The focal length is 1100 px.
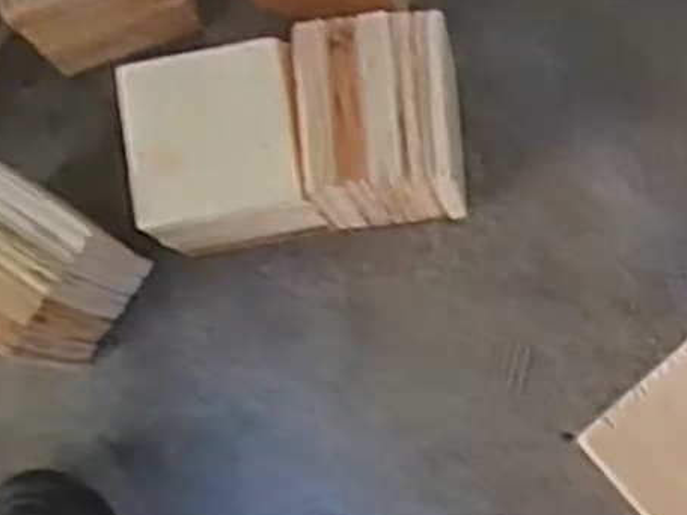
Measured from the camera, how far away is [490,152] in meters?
0.680

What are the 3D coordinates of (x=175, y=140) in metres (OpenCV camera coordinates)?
(-0.090, -0.063, 0.635)

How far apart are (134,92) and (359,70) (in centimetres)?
12.7

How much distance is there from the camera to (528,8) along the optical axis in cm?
69.5

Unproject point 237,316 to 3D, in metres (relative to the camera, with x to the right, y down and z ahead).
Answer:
(-0.063, 0.037, 0.689)

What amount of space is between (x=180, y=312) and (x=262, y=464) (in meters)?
0.109

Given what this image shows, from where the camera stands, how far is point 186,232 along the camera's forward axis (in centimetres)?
64.1

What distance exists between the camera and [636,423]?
0.552 metres

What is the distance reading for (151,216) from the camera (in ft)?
2.070

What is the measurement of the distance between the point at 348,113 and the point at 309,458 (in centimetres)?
20.5

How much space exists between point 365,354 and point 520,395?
9.7 centimetres

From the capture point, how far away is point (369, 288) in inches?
26.53

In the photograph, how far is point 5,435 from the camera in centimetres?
71.4

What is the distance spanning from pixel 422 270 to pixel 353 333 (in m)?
0.057

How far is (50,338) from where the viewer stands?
64.3cm

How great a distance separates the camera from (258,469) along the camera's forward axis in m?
0.664

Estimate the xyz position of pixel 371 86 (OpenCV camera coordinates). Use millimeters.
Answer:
(16, -91, 603)

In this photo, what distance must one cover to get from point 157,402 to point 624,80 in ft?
1.149
